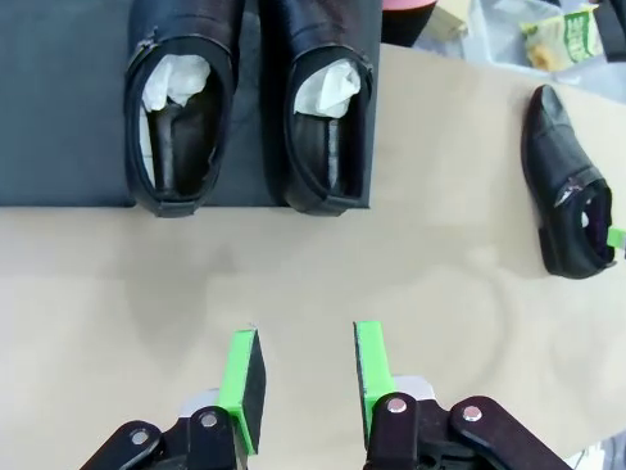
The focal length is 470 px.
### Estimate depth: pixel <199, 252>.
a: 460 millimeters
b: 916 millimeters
a: 460 millimeters

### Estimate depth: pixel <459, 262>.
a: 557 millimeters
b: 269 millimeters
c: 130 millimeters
a: 557 millimeters

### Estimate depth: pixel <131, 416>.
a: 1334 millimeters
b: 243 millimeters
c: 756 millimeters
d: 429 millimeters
d: 429 millimeters

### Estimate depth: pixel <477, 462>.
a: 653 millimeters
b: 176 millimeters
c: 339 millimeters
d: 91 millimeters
d: 91 millimeters

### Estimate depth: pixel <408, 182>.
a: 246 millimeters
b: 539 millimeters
b: 539 millimeters

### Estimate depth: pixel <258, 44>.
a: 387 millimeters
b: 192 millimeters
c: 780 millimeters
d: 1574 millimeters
a: 387 millimeters

